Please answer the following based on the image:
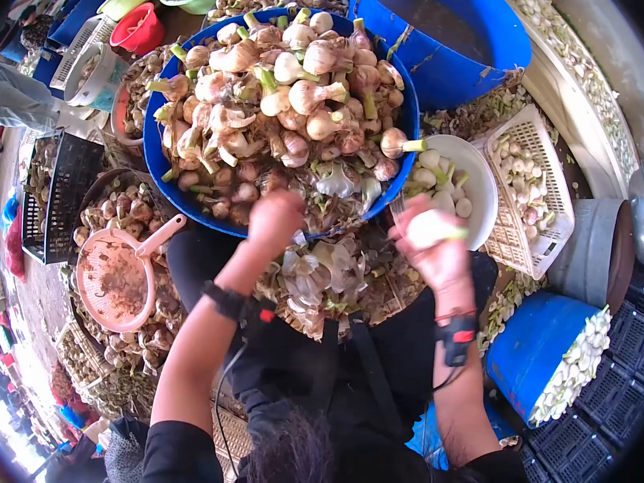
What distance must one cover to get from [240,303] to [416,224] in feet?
0.827

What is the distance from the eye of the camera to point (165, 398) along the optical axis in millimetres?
202

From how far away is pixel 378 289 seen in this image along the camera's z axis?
2.081ft

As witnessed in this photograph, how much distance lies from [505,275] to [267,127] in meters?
1.171

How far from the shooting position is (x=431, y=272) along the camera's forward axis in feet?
1.074

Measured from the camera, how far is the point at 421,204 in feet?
1.006

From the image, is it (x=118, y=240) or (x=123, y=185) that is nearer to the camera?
(x=118, y=240)

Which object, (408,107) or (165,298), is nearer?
(408,107)

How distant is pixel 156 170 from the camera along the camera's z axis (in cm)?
44.1

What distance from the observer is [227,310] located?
0.972ft

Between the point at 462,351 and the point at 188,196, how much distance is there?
586mm

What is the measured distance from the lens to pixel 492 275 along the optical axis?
434mm

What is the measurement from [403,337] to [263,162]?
461mm

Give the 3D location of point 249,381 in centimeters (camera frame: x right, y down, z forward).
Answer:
(-12.3, 24.5, 36.6)

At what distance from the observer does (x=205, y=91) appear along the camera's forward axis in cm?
35.6

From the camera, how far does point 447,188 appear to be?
62.5cm

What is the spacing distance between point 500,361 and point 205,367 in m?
1.224

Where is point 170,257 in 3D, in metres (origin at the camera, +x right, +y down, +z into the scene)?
(-0.286, 0.033, 0.404)

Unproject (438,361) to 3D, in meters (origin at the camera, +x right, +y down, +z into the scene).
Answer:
(0.173, 0.177, 0.304)

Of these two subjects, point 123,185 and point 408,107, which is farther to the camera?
point 123,185

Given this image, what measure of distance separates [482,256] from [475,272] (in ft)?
0.209
